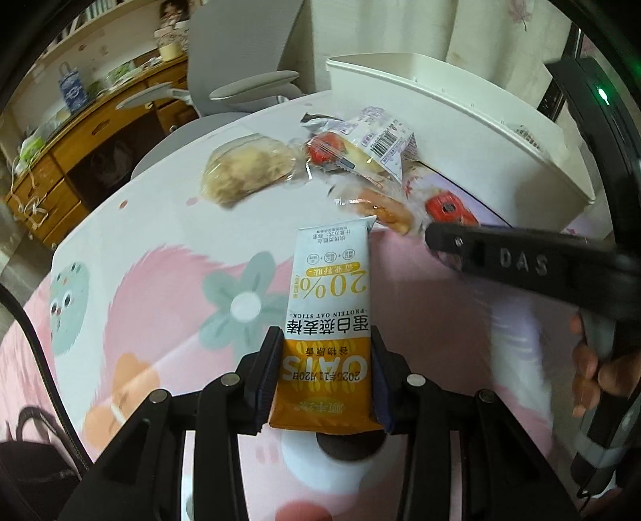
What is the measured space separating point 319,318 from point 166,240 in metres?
0.17

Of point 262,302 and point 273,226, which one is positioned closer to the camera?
point 262,302

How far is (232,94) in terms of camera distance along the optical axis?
0.32 metres

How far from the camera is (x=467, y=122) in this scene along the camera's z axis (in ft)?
0.50

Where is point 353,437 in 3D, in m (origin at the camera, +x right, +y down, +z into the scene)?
(0.020, 0.094, 0.117)

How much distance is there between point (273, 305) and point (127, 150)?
1471mm

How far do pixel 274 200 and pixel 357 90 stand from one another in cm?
15.6

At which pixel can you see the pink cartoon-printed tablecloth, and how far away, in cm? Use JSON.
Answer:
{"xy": [152, 297], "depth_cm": 16.2}

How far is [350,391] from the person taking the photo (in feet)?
0.30

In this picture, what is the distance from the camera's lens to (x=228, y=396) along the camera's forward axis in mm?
67

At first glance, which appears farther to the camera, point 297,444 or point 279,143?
point 279,143

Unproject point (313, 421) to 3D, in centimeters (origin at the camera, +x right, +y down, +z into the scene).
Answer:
(-0.3, 6.2, 8.9)

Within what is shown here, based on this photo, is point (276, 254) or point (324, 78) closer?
point (276, 254)

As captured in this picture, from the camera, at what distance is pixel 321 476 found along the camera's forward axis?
0.10 metres

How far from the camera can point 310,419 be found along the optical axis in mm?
90

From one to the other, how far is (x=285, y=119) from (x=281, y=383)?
31.8 centimetres

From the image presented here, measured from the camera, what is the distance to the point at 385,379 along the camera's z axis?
0.257ft

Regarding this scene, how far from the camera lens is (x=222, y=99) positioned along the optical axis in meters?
0.32
